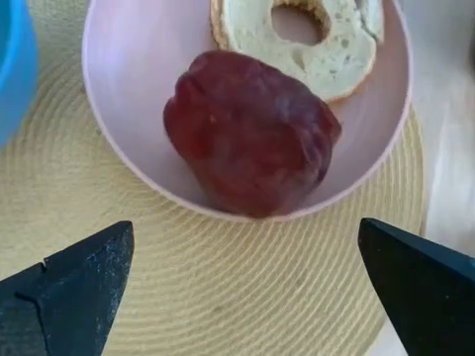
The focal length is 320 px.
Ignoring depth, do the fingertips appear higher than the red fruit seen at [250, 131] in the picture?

no

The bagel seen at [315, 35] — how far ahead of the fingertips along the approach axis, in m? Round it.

around 0.12 m

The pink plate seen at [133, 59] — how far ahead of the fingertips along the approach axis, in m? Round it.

around 0.12 m

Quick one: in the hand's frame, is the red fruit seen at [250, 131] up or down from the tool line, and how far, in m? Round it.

up 0.03 m

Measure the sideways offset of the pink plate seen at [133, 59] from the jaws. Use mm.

left 63 mm

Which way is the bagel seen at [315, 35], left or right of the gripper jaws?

right

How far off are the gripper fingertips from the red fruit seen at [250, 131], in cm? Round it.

around 4 cm

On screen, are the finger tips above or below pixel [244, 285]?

above

